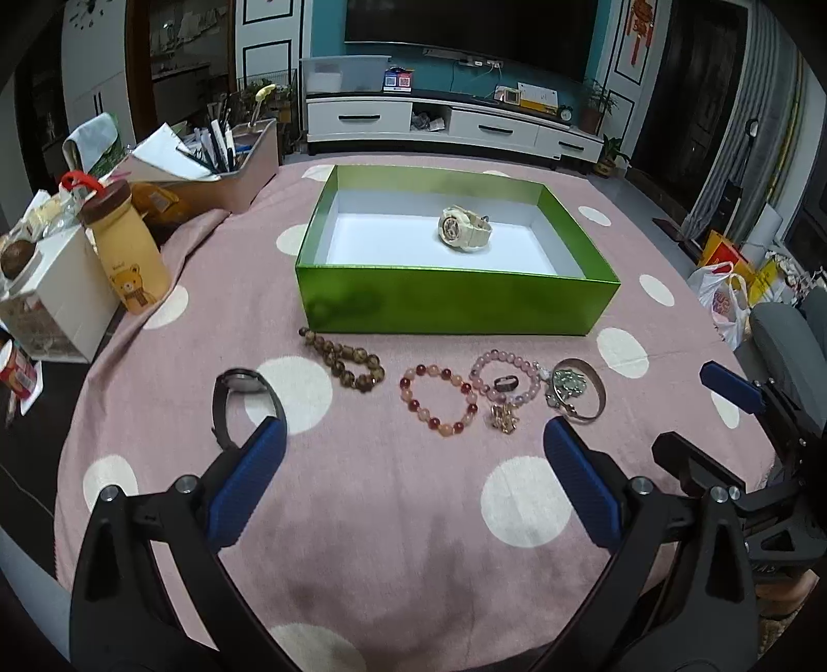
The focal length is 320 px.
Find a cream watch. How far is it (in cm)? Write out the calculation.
Location: (463, 229)
Endpoints: (439, 220), (488, 239)
Span in pixels = sqrt((488 - 439)^2 + (239 - 220)^2) = 53 px
True span: about 6.1 cm
Distance from the camera = focal length * true span / span in pixels = 320 * 6.1 / 53 = 36.8 cm
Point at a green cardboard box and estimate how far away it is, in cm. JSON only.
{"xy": [374, 266], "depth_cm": 21.8}
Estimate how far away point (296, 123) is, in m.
1.566
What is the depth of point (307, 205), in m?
0.408
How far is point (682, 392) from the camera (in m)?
0.257
